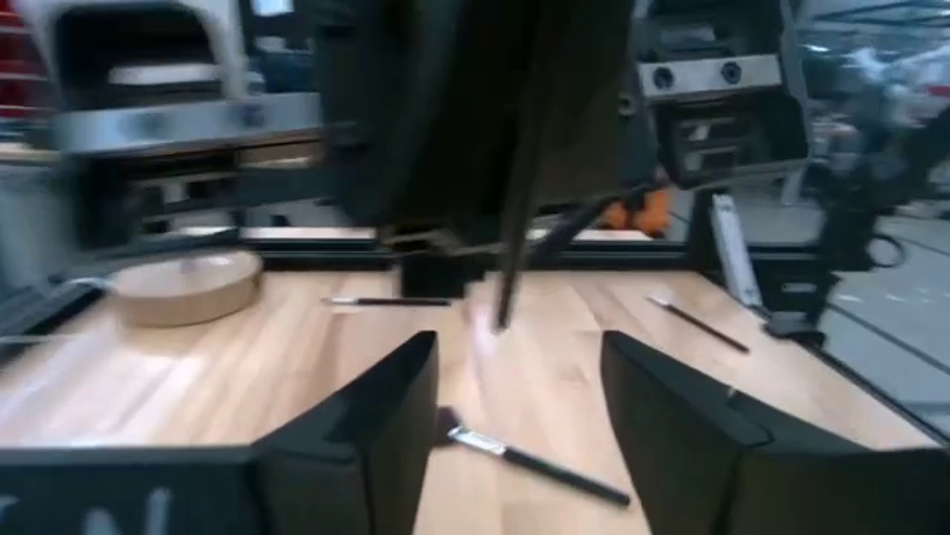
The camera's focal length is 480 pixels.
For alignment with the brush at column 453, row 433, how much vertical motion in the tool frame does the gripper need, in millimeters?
166 down
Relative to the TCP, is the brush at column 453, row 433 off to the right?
no
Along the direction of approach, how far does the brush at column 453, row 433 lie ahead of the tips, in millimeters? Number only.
182
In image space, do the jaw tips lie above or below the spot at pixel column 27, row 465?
above
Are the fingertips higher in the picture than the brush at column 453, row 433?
yes
